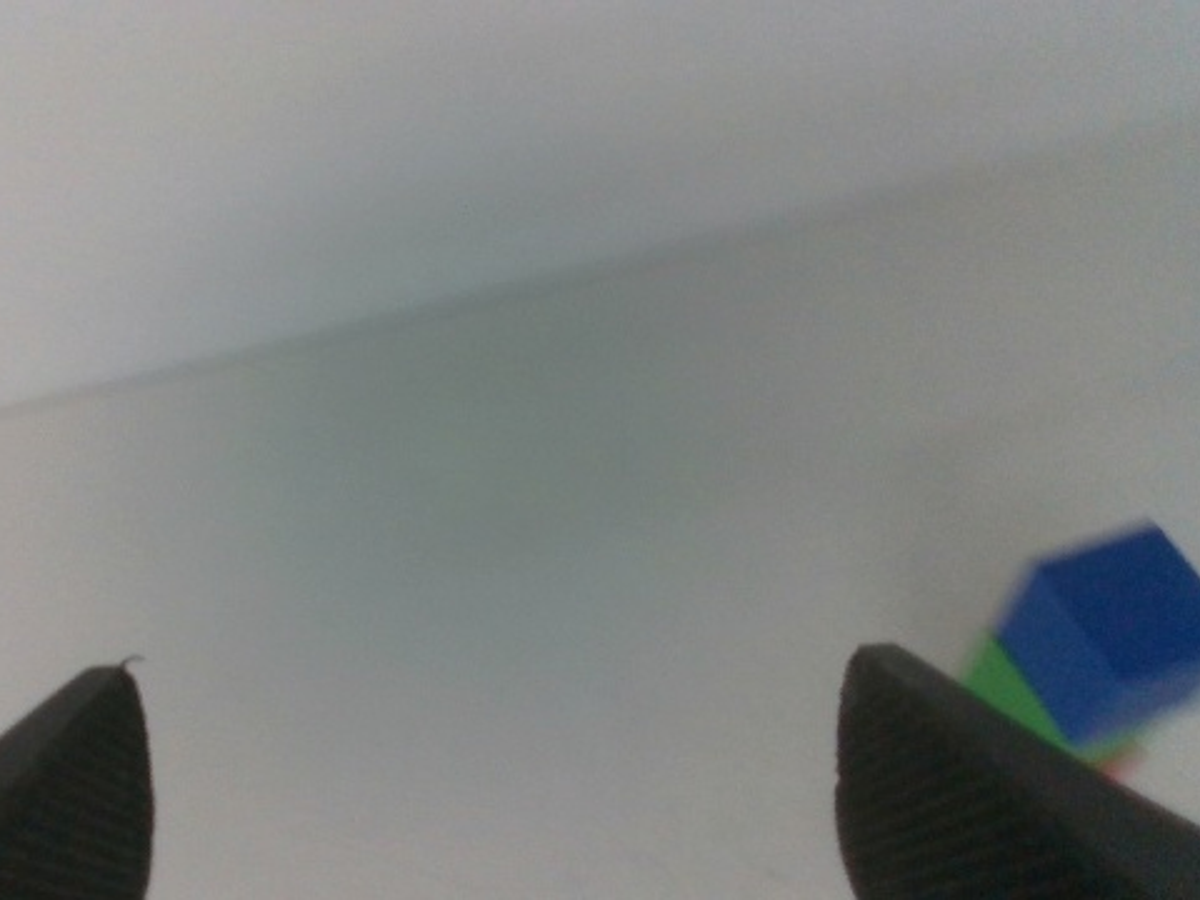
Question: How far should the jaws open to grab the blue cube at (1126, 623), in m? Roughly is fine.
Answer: 0.07

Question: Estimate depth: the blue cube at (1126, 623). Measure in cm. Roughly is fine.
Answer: 38

